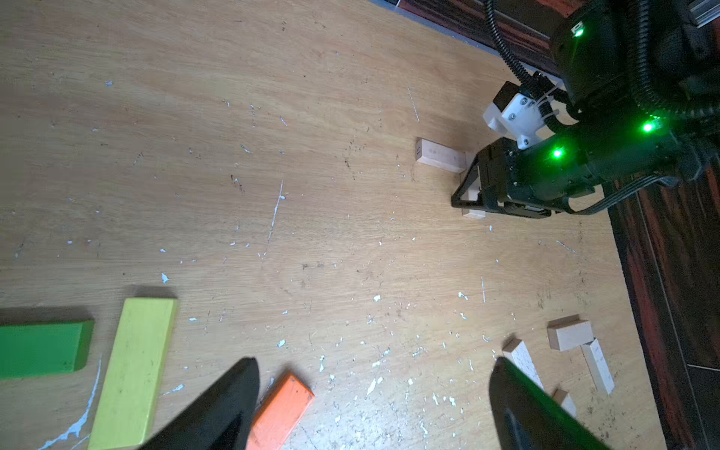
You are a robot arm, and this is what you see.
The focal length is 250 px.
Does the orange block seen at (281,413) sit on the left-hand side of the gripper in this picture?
yes

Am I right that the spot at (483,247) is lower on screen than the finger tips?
no

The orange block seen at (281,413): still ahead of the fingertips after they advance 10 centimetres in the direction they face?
no

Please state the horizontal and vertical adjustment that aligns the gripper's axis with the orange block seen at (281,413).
7.2 centimetres to the left, then 13.3 centimetres down

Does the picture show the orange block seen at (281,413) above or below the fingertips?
below

